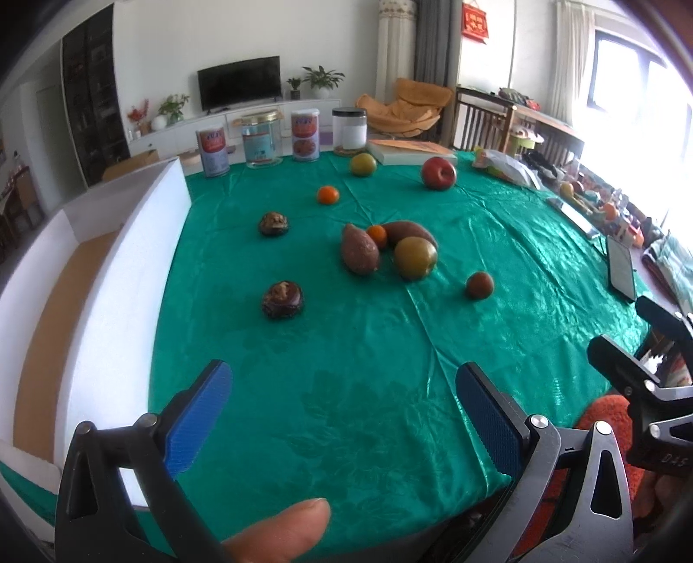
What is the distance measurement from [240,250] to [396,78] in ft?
9.164

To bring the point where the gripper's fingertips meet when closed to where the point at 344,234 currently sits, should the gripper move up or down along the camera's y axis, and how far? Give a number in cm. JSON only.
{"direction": "up", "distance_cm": 9.6}

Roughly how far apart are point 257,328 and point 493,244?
1.144 ft

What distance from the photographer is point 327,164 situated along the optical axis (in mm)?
552

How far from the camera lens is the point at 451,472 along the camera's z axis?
0.157 metres

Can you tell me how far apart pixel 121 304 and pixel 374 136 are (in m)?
2.154

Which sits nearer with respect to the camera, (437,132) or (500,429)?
(500,429)

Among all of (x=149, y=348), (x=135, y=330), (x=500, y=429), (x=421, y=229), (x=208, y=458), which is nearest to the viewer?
(x=500, y=429)

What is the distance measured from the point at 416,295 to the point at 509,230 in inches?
10.10

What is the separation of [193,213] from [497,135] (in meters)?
2.280

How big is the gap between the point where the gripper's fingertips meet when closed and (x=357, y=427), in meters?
0.095

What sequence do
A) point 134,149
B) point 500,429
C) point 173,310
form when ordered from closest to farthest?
point 500,429 < point 173,310 < point 134,149

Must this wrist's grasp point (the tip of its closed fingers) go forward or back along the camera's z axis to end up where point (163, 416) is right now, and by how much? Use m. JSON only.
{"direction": "back", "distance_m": 0.067}

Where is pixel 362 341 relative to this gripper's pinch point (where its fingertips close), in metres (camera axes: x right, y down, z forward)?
(0.018, 0.016, 0.114)

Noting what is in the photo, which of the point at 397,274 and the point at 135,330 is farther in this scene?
the point at 397,274

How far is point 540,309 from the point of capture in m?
0.271

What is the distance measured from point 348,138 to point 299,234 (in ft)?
1.169

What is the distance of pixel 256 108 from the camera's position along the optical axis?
2.172 metres

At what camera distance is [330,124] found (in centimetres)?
249.0

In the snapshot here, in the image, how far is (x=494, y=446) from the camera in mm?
69

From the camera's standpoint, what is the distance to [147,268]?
23.9cm

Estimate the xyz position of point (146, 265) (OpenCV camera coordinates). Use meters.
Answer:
(-0.219, -0.024, 0.238)

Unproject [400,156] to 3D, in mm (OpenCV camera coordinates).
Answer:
(132, -299, 553)

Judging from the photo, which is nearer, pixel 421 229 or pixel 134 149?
pixel 421 229

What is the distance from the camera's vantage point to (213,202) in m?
0.434

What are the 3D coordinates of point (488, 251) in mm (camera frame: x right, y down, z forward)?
(211, -51, 347)

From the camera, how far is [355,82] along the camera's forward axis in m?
2.338
